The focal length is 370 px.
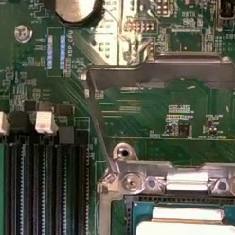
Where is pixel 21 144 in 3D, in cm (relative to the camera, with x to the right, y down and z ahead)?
(-4.2, 1.2, 17.0)

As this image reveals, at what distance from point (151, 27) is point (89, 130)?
0.053 metres

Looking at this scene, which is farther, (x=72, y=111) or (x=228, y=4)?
(x=72, y=111)

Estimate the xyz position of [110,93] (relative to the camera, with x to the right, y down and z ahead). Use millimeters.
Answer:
(-3, -10, 168)

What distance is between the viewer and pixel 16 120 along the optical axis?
6.14 inches

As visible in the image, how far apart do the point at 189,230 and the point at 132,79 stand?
74mm

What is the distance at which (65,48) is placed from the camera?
17.4 cm

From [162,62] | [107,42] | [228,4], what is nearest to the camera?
[162,62]

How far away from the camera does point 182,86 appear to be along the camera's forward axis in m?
0.162

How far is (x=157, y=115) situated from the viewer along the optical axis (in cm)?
16.4

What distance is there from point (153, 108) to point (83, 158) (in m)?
0.038

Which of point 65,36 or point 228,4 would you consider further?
point 65,36

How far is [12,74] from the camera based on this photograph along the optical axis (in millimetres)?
178

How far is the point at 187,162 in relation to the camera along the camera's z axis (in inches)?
6.30

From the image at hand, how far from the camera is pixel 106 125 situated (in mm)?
168

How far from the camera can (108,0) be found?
0.171 m

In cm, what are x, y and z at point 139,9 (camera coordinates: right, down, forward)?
(1.0, -4.7, 16.8)

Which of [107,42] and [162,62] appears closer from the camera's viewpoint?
[162,62]

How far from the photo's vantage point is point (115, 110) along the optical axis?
16.7 centimetres

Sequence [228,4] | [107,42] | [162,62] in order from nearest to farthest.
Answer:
1. [162,62]
2. [228,4]
3. [107,42]

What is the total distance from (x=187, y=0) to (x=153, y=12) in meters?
0.016

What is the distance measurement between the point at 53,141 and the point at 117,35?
5.4 centimetres
